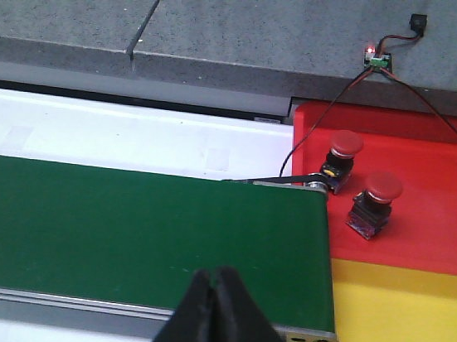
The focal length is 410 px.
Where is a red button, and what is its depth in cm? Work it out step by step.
Pixel: (384, 186)
Edge pixels: (366, 187), (402, 187)
Span in the image = 402 − 366 = 36 px
Real span ≈ 3.6 cm
Distance from the camera = focal length × real span ÷ span in the image = 410 × 3.6 ÷ 36 = 41.0 cm
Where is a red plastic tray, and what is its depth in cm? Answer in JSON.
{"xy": [432, 233], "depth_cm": 47.7}
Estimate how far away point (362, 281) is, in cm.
43.0
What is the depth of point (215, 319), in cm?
9.2
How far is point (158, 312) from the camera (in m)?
0.341
